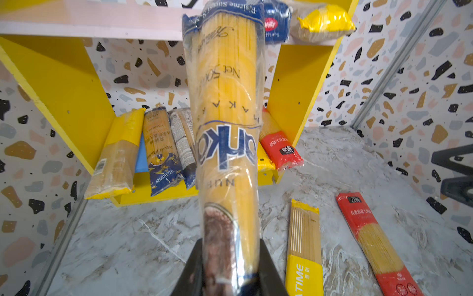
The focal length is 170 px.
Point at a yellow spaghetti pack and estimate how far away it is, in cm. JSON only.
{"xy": [304, 274], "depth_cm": 38.9}
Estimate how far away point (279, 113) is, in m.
0.51
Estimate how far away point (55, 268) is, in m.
0.38
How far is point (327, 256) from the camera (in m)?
0.44
